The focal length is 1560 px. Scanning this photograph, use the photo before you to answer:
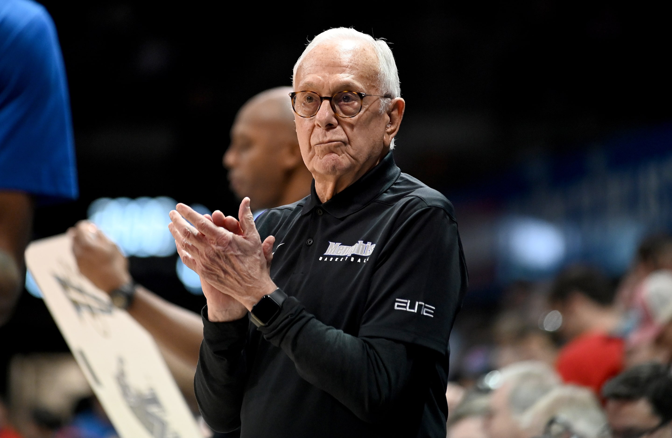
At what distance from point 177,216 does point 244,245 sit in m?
0.15

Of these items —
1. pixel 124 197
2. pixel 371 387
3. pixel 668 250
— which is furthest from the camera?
pixel 124 197

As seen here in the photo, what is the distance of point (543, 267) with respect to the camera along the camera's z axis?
16.8 m

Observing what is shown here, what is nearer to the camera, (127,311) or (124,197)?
(127,311)

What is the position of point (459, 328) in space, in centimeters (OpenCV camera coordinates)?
(159, 142, 2014)

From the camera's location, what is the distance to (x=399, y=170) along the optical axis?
3504mm

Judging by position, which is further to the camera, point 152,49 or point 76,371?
point 152,49

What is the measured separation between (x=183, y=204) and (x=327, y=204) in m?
0.67

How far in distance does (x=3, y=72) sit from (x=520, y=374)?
474 cm

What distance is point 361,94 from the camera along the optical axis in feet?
10.3

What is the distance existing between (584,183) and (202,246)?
41.4ft

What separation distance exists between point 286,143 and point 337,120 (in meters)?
2.58

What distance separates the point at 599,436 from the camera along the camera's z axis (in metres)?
6.42

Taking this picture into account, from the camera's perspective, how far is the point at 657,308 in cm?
875

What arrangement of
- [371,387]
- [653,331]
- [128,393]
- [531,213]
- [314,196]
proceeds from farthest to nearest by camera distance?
[531,213] → [653,331] → [128,393] → [314,196] → [371,387]

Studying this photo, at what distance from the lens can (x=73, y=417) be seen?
15.2 metres

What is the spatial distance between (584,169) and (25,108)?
490 inches

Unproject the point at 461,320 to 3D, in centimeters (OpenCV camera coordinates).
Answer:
(165, 133, 2058)

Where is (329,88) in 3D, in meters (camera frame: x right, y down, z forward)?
(-0.01, -0.26, 3.15)

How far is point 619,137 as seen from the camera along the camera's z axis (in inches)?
581

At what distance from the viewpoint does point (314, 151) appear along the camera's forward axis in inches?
128

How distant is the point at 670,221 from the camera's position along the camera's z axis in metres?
12.5

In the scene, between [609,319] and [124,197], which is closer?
[609,319]
